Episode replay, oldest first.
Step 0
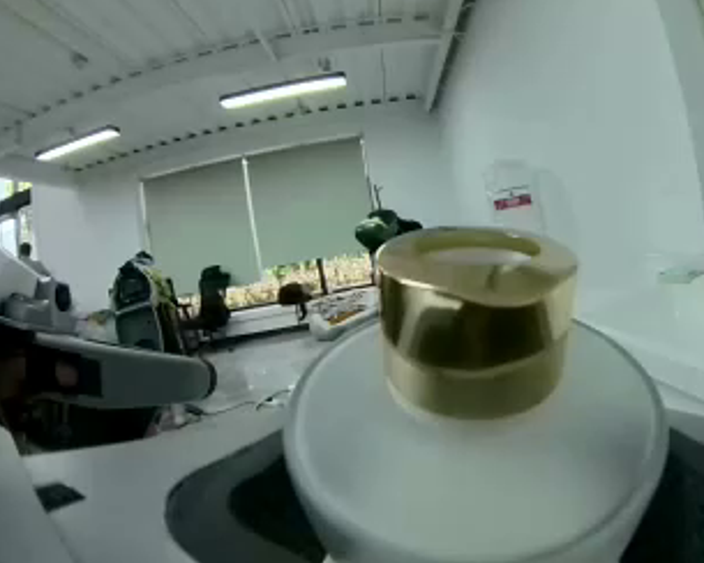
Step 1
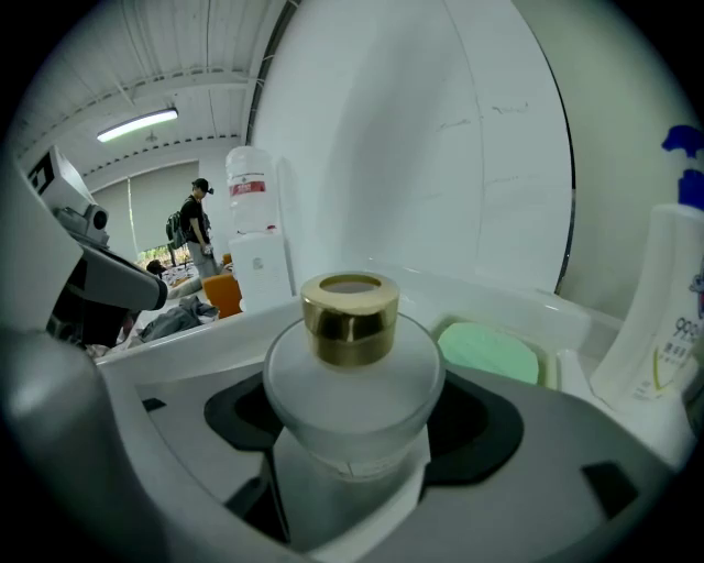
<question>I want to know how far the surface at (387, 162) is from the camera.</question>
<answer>24cm</answer>
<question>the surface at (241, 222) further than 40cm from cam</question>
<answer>yep</answer>
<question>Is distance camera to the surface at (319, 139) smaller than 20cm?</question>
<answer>nope</answer>
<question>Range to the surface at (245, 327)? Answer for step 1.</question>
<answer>16cm</answer>
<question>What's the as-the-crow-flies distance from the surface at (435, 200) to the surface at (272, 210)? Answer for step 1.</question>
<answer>89cm</answer>
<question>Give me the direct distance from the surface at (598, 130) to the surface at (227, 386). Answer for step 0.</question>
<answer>351cm</answer>
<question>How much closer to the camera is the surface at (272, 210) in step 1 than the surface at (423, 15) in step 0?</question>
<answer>164cm</answer>
